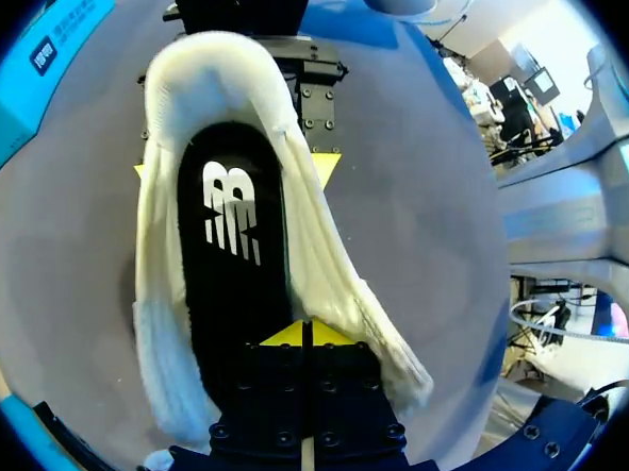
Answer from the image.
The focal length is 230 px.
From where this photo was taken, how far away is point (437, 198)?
~20.6 cm.
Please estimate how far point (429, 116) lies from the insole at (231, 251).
~26.5 cm.
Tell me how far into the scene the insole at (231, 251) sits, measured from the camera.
~11.4 cm.
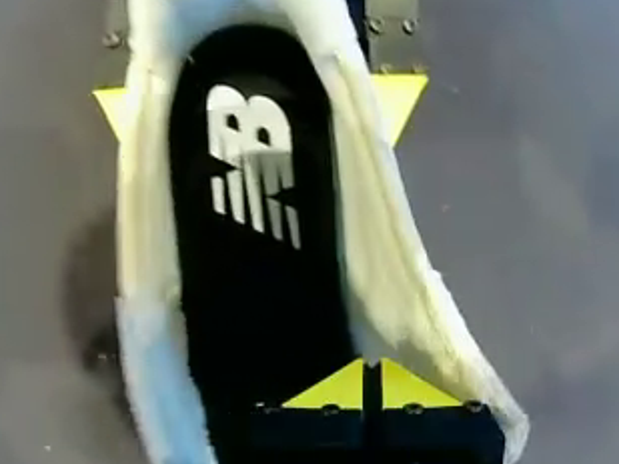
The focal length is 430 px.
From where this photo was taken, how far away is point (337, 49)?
~8.9 cm.
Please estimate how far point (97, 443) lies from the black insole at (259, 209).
~14.9 cm.
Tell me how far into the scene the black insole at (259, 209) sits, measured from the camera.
~14.8 cm.
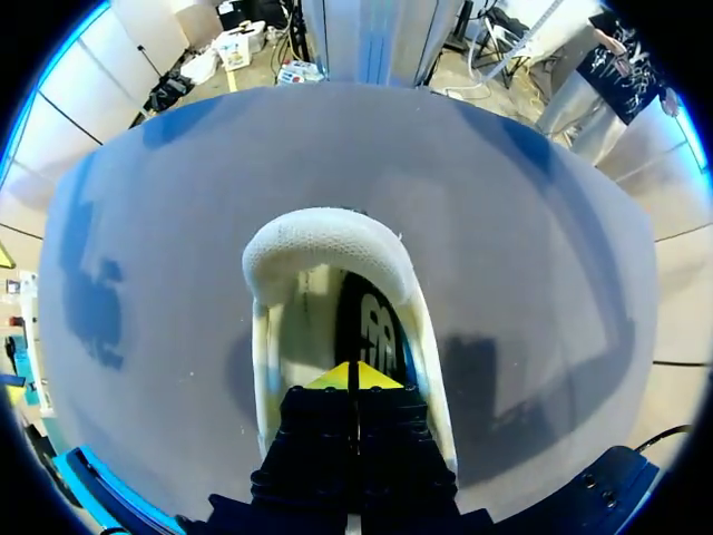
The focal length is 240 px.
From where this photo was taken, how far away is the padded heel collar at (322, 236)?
~7.0 cm.
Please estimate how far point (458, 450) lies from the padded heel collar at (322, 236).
~21.8 cm.
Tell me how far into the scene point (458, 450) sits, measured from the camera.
~15.4 cm.
